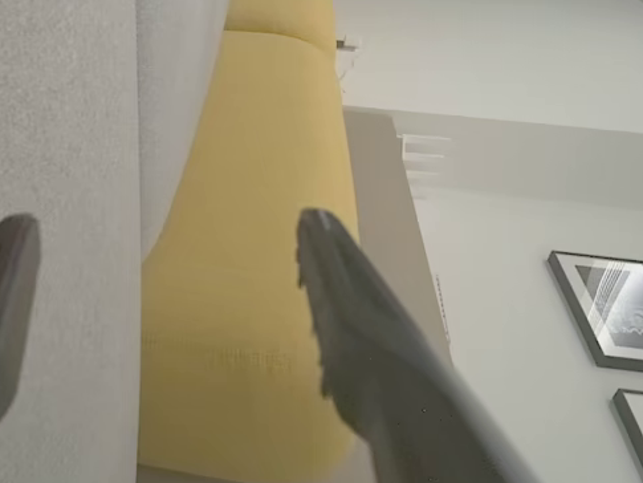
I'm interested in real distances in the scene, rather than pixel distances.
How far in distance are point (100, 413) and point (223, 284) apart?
1.748ft

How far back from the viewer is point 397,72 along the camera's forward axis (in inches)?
93.85

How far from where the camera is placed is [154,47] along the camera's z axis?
26.28 inches

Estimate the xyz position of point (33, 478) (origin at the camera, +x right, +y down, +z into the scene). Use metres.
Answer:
(-0.136, 0.115, 0.300)

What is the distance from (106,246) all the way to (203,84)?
0.70 metres

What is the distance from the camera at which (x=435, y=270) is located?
79.54 inches

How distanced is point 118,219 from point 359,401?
1.154ft

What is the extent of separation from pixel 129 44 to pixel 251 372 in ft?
1.88

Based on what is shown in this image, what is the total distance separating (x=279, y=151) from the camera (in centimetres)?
125.1

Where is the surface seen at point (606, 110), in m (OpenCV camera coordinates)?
(0.917, -0.437, 2.364)

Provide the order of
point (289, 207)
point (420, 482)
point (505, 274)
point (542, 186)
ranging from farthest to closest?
point (542, 186)
point (505, 274)
point (289, 207)
point (420, 482)

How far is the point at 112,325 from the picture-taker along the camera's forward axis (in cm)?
41.7

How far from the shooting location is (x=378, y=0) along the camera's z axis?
2980 millimetres

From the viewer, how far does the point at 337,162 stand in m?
1.33

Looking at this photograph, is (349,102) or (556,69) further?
(556,69)

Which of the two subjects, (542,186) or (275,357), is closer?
(275,357)

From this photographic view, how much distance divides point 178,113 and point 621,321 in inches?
58.71

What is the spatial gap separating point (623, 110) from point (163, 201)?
6.460ft

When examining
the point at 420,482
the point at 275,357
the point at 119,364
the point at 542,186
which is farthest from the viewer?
the point at 542,186

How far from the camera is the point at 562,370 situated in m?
1.80

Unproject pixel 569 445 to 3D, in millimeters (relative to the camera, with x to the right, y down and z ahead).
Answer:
(525, 440, 1623)

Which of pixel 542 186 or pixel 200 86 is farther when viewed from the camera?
pixel 542 186

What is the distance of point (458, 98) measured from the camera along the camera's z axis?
2.29 m
